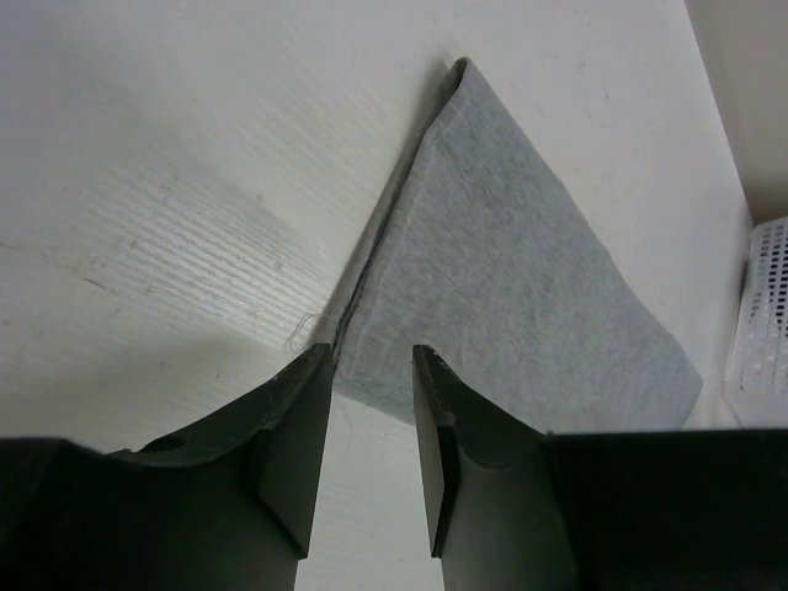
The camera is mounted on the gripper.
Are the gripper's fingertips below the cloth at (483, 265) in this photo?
Yes.
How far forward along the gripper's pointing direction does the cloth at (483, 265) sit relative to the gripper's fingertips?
~0.102 metres.
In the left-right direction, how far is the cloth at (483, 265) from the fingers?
0.059 metres right.
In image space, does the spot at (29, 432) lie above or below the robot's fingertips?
Below.
